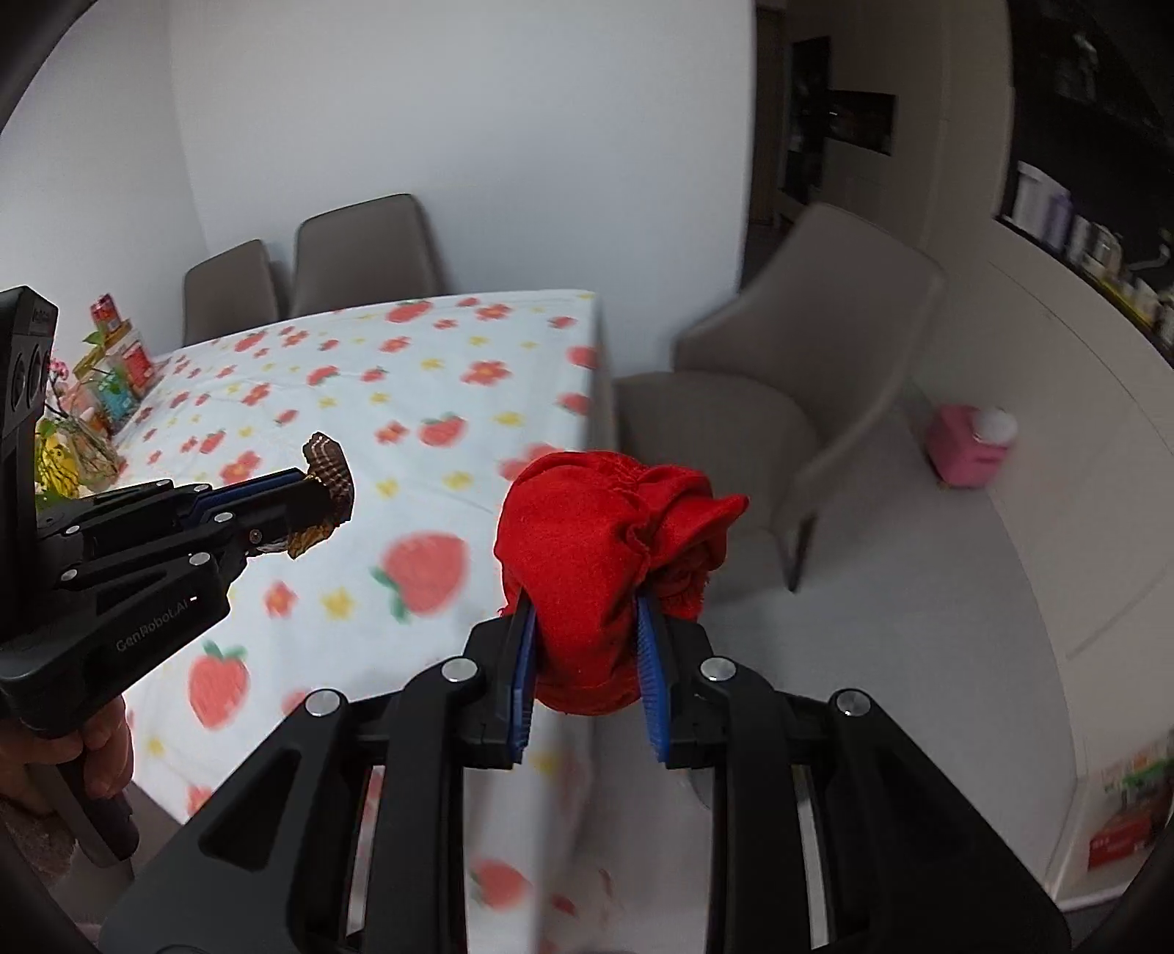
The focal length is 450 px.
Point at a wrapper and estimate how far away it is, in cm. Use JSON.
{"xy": [327, 470], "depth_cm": 16.1}
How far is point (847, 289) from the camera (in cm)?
70.6
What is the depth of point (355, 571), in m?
0.335
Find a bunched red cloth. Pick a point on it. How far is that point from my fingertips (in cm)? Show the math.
Where the fingertips would meet: pixel (591, 596), depth ~ 12.9 cm
Bunched red cloth: pixel (588, 536), depth ~ 10.4 cm
Ahead = object depth - fingertip depth = 10.4 - 12.9 = -2.5 cm
Right of the fingertips ~ -0.1 cm
Down from the fingertips ~ -2.1 cm
Straight-line distance = sqrt(ahead**2 + right**2 + down**2) = sqrt((-2.5)**2 + (-0.1)**2 + (-2.1)**2) = 3.3 cm
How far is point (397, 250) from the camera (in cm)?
102.9
